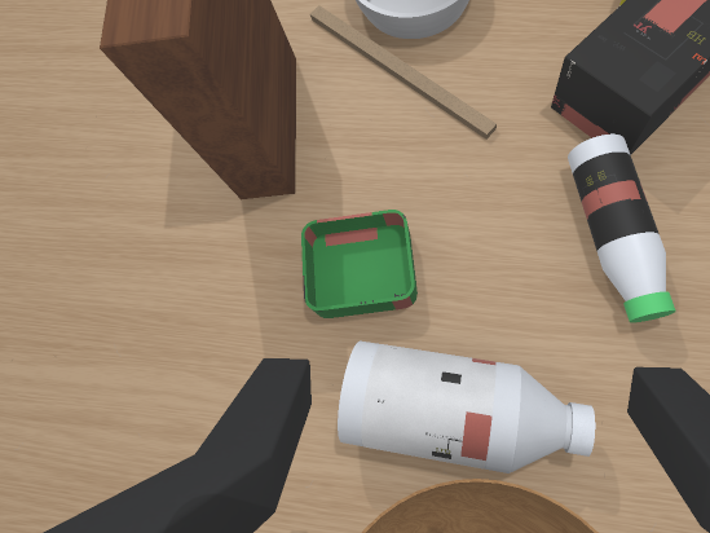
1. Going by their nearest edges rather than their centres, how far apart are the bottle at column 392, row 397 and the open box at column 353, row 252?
0.027 m
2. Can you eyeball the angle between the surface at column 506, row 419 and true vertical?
85°
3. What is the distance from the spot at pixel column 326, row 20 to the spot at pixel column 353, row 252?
0.231 m
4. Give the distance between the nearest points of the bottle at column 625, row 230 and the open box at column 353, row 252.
0.131 m
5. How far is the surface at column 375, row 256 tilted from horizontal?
0°
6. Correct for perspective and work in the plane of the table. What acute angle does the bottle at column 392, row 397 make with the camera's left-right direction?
11°
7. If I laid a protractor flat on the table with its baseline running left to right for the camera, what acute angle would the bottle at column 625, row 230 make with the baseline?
82°
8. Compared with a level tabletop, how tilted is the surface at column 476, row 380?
30°
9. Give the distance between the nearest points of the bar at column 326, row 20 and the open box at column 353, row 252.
0.101 m
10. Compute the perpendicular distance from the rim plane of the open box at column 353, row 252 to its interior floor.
0.025 m
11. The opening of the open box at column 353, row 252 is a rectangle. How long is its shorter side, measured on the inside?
0.065 m
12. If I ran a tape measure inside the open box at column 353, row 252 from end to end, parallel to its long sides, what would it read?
0.076 m
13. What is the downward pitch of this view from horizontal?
70°
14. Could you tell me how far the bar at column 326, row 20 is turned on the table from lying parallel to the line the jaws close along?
40°
